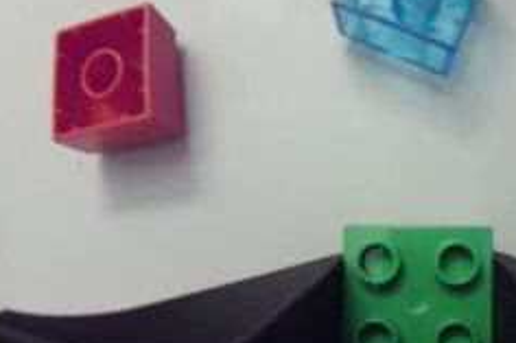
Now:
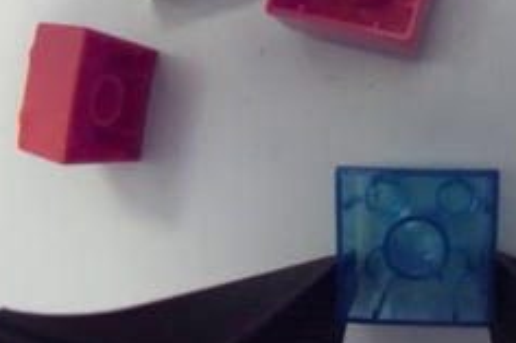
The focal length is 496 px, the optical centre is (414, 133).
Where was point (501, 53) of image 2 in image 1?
out of view
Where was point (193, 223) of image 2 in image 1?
out of view
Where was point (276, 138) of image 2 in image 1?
out of view
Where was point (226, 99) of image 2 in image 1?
out of view
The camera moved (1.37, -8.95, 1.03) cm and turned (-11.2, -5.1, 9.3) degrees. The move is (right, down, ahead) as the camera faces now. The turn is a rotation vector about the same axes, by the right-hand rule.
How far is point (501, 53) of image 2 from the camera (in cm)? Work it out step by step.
Match in image 1: out of view, so can't triangulate
Depth ≈ 11.6 cm
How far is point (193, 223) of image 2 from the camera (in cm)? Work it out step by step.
Match in image 1: out of view, so can't triangulate
Depth ≈ 12.0 cm
